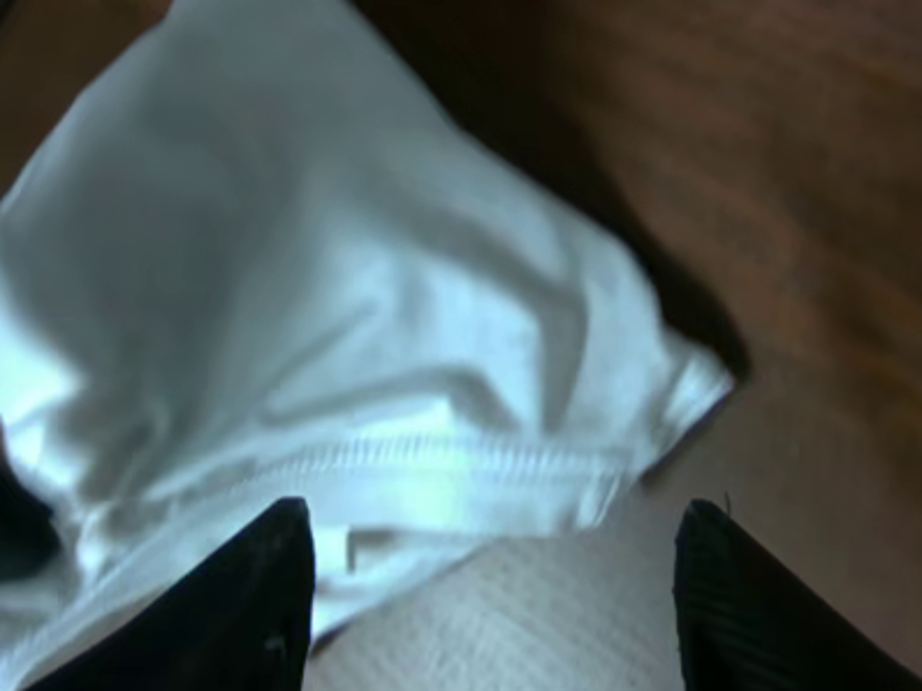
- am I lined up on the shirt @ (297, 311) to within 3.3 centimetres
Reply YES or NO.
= NO.
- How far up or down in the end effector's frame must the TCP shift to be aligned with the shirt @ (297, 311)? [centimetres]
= 2.9 down
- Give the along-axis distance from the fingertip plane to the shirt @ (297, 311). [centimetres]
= 12.8
